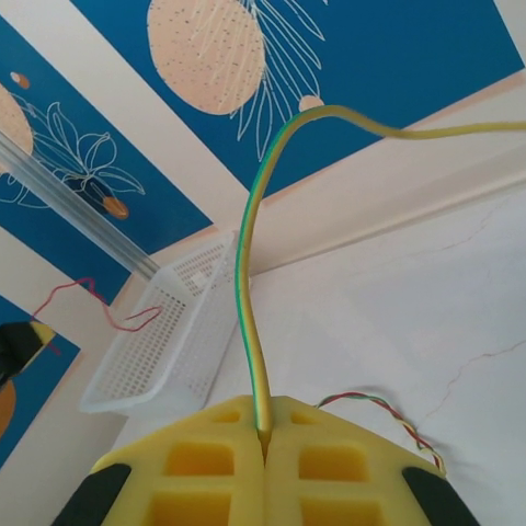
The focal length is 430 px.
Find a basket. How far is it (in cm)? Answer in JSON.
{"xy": [144, 367], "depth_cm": 82.9}
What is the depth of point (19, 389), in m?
0.77
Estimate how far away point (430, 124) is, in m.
0.53
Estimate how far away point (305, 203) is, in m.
0.70
